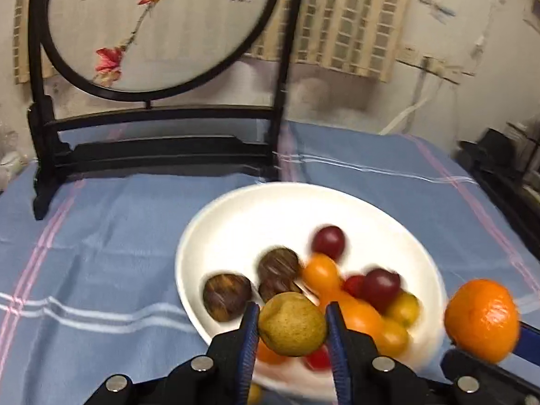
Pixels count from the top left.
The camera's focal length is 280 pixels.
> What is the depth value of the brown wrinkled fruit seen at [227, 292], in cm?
21.4 cm
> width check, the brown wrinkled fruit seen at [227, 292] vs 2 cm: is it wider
Yes
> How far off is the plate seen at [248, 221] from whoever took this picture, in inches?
12.2 in
